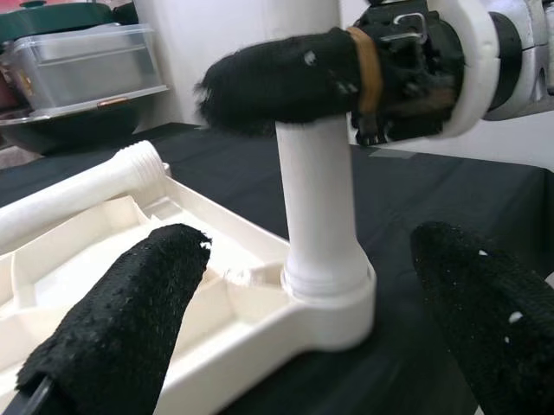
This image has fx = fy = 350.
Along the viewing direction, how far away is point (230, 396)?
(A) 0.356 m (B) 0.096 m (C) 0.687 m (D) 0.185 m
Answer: D
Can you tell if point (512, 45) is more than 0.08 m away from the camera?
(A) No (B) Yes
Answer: B
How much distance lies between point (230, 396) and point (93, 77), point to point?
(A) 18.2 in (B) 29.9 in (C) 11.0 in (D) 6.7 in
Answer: B
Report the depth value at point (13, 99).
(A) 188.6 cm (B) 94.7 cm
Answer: B
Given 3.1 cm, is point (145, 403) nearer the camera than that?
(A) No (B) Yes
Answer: A
